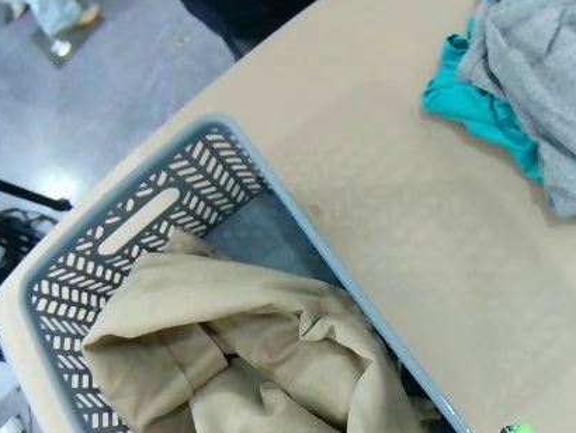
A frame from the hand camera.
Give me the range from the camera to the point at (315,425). Roughly 33.1 centimeters from the viewpoint.
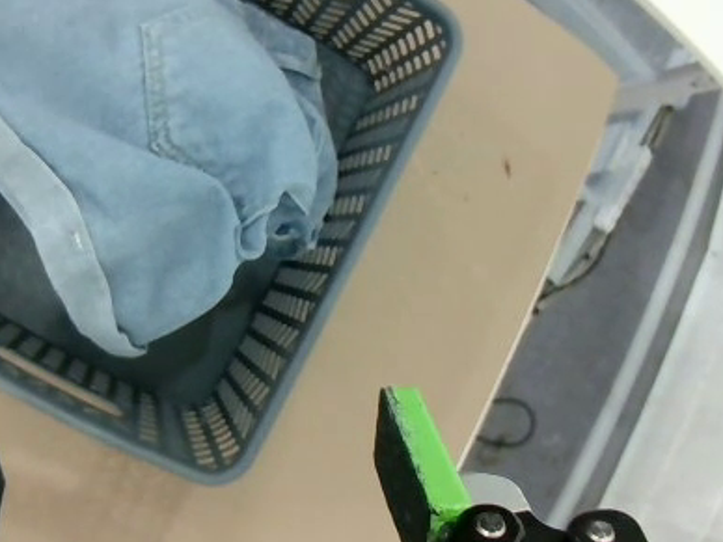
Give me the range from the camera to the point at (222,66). Roughly 30.7 centimeters from the viewpoint.
